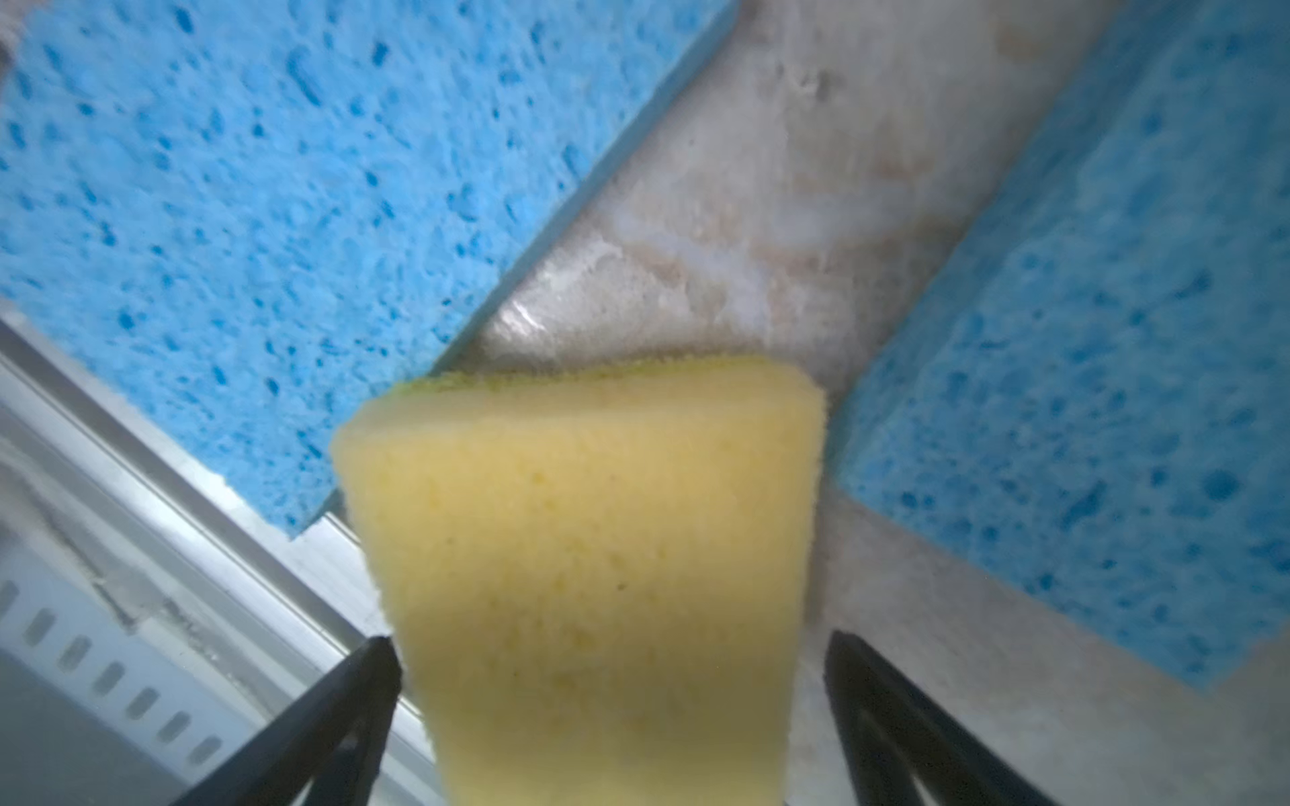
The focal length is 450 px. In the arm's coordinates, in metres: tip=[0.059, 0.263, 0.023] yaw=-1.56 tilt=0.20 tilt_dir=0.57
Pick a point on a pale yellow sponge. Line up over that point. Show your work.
Pale yellow sponge: pixel (580, 516)
Where the gripper would land: (606, 660)
Offset right in the picture ≈ -0.002 m
Offset up in the picture ≈ 0.041 m
Picture right, in the arm's axes = (cos(yaw), sin(yaw)) = (cos(-1.56), sin(-1.56)) = (0.011, -1.000)
Picture up, in the arm's axes = (-sin(yaw), cos(yaw)) = (1.000, 0.011)
Move = offset right · picture right + offset up · picture up = -0.002 · (0.011, -1.000) + 0.041 · (1.000, 0.011) = (0.041, 0.002) m
New position = tip + move = (0.059, 0.263) + (0.041, 0.002) = (0.100, 0.265) m
Length of the move = √(0.041² + 0.002²) = 0.041 m
Lined up before moving (within 0.02 m)? 0.041 ≥ 0.02, so no
